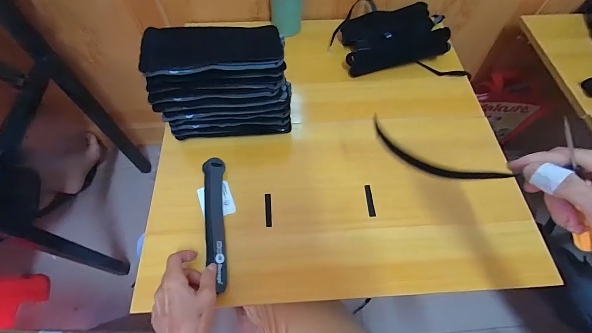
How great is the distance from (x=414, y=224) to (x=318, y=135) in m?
0.222

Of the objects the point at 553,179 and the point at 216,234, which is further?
the point at 216,234

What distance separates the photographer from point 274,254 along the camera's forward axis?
0.428 metres

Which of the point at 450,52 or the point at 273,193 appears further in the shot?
the point at 450,52

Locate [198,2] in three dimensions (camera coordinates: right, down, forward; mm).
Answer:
(-220, -369, 660)

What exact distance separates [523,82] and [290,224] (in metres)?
0.839

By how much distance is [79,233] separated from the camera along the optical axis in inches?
35.92

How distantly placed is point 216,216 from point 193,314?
5.82 inches

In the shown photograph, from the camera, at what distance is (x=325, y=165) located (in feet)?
1.640

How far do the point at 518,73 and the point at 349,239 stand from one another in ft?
2.583

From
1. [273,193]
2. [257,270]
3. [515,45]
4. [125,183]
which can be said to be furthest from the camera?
[125,183]

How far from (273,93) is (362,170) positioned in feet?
0.631

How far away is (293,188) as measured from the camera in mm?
480

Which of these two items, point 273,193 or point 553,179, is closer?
point 553,179

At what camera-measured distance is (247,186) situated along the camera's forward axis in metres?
0.476

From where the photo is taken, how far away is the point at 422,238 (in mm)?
443

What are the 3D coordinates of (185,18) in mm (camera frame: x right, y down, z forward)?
(-252, -337, 664)

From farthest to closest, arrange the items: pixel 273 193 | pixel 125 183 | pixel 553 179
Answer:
pixel 125 183
pixel 273 193
pixel 553 179

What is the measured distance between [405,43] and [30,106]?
781 millimetres

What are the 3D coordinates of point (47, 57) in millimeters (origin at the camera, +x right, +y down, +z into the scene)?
(-533, -235, 628)

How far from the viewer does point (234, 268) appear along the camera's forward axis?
1.342 feet

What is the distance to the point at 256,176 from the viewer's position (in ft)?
1.600

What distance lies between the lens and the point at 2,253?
754 millimetres
